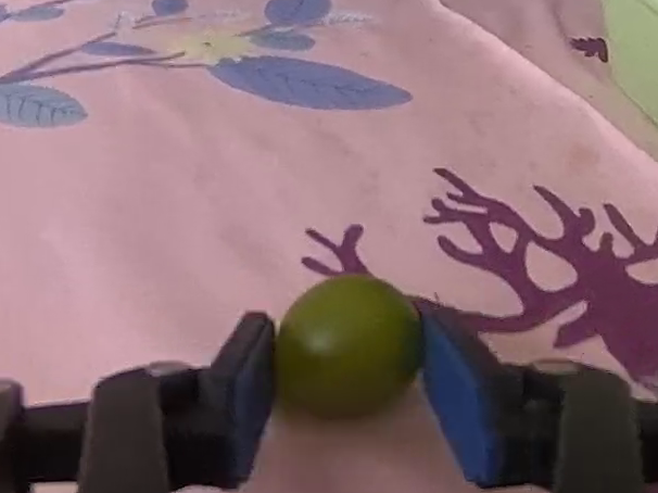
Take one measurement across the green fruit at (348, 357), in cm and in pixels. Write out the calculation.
Actual size ≈ 2.6 cm
Edges: (348, 276), (348, 417)
Size in pixels = 417 − 276 = 141 px
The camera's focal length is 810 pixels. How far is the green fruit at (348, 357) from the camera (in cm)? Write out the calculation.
Depth = focal length × actual size ÷ size in pixels = 810 × 2.6 ÷ 141 = 14.9 cm
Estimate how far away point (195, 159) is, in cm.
22.7
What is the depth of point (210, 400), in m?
0.104
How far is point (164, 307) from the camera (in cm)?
17.6
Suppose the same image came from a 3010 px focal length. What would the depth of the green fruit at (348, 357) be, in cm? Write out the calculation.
Depth = focal length × actual size ÷ size in pixels = 3010 × 2.6 ÷ 141 = 55.5 cm
